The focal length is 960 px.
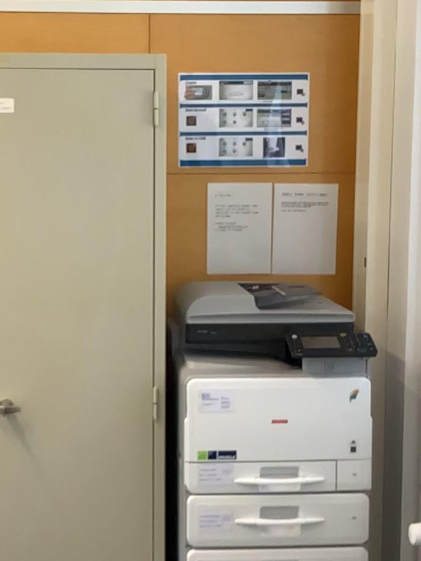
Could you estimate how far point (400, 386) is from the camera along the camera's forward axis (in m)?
2.89

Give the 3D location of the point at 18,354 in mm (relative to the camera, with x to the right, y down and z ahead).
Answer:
(-516, 200, 2567)

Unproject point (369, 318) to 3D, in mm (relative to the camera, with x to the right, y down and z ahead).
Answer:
(496, 118, 3067)

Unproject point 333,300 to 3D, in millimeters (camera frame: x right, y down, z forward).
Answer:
(395, 64, 3145)

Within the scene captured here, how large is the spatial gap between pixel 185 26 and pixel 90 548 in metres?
1.61

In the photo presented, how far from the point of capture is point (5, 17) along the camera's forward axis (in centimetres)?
294

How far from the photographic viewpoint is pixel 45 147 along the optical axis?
2.51 metres

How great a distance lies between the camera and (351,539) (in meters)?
2.65

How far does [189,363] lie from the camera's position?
257 cm

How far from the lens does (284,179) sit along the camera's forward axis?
10.3 feet

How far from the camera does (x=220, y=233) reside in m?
3.12

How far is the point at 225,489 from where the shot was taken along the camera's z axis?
101 inches

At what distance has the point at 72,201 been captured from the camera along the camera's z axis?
2537 mm
